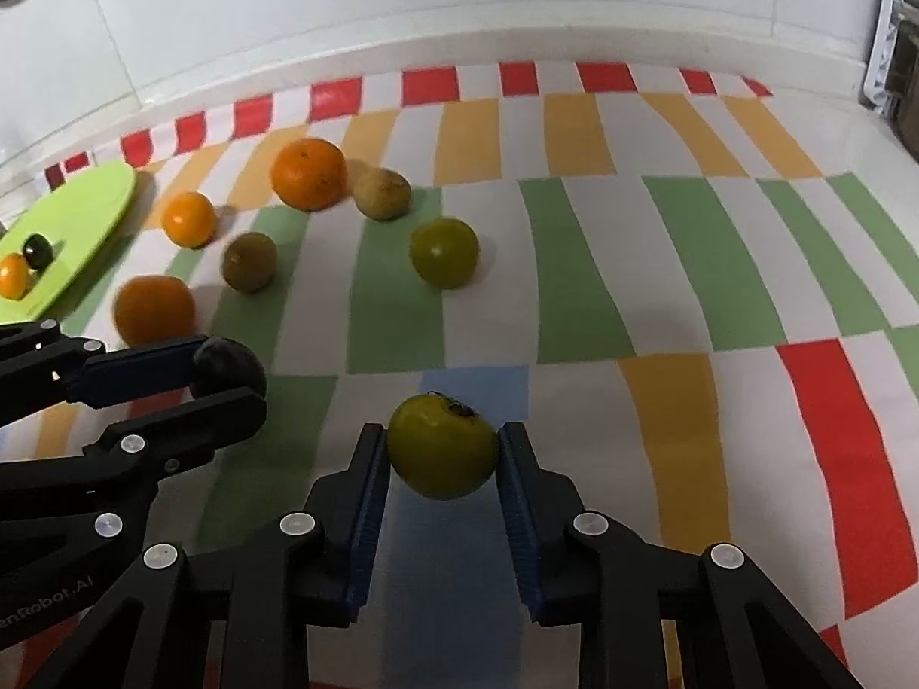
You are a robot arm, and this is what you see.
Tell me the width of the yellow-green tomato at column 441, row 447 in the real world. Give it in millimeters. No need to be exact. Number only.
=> 29
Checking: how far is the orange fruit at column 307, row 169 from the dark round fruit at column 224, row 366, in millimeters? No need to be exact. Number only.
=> 125
